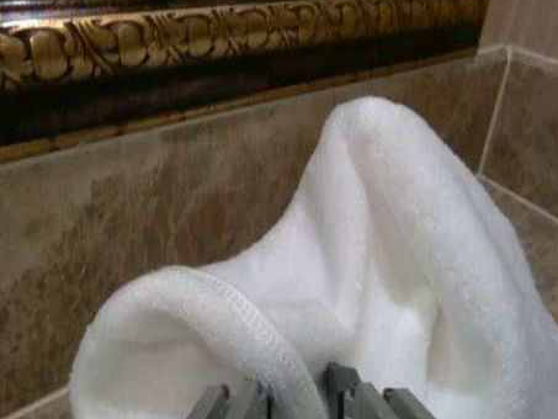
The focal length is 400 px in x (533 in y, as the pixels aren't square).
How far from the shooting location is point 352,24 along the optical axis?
29.1 cm

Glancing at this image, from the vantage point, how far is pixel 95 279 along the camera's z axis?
0.241m

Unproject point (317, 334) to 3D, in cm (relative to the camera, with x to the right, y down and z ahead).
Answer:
(1.8, 4.3, 18.3)

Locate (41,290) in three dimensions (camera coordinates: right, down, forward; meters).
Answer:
(-0.133, 0.034, 0.222)

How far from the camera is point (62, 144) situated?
0.693ft

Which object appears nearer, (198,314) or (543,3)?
(198,314)

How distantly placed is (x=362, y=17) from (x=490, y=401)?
21.1 centimetres

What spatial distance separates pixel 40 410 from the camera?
0.230 metres

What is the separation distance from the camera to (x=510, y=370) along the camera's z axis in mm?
165

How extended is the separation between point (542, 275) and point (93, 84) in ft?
1.283

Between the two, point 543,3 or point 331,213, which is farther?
point 543,3

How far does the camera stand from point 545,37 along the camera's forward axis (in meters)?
0.433

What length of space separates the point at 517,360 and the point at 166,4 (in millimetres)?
214

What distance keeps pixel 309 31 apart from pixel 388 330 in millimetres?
157

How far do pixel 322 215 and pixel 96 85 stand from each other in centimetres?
12.9

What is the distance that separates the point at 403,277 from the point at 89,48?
0.577ft

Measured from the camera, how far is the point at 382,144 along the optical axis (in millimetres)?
220

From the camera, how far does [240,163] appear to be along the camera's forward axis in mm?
279

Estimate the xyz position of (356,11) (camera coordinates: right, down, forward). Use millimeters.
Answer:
(55, -104, 291)

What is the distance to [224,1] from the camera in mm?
238

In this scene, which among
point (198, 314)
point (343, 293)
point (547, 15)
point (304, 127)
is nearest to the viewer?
point (198, 314)

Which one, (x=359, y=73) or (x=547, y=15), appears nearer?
(x=359, y=73)

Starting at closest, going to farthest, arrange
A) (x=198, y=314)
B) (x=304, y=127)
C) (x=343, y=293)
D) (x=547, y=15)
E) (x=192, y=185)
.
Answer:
(x=198, y=314), (x=343, y=293), (x=192, y=185), (x=304, y=127), (x=547, y=15)
